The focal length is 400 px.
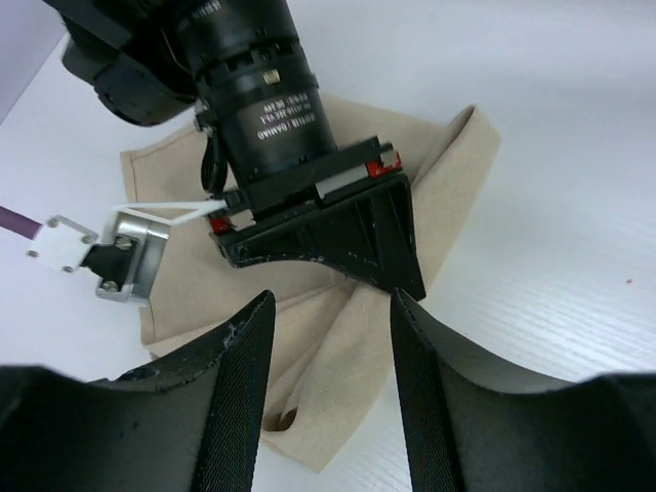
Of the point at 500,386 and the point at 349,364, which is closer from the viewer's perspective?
the point at 500,386

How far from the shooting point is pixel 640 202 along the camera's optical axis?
0.245m

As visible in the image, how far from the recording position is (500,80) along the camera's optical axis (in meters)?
0.297

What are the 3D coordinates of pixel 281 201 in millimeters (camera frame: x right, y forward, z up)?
(-24, 184, 21)

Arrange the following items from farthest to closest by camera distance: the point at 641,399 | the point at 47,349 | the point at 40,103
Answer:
1. the point at 40,103
2. the point at 47,349
3. the point at 641,399

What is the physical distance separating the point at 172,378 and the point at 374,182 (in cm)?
14.8

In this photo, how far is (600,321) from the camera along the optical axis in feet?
0.760

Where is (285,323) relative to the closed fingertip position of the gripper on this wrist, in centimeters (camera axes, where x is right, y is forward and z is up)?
(-3.2, 13.2, -3.4)

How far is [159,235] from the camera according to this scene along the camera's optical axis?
0.177 m

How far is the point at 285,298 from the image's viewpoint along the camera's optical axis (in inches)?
11.37

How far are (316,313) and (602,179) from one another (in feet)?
0.677

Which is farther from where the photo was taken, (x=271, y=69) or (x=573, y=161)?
(x=573, y=161)

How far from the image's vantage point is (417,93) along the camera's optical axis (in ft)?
1.030

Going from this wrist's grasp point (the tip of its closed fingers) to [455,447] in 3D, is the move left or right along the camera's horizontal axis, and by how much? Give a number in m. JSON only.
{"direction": "right", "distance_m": 0.023}

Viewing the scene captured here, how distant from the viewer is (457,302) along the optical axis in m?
0.258

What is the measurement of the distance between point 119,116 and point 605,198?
0.304m

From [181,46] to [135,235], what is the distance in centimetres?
8.5

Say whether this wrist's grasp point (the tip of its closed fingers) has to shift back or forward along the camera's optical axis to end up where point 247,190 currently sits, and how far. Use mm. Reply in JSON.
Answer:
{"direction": "forward", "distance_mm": 23}

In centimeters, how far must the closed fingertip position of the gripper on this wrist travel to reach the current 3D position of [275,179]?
5.9

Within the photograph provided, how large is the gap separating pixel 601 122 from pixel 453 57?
11.8 cm

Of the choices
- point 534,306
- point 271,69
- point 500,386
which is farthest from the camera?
point 534,306

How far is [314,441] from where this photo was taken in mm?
256

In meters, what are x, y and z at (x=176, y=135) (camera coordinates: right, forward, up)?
(-0.147, 0.374, 0.105)

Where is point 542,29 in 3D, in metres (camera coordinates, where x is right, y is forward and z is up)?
(0.158, 0.300, 0.165)

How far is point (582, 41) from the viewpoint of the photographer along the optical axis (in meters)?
0.288

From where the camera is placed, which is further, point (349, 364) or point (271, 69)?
point (349, 364)

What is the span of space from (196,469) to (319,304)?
8.30 inches
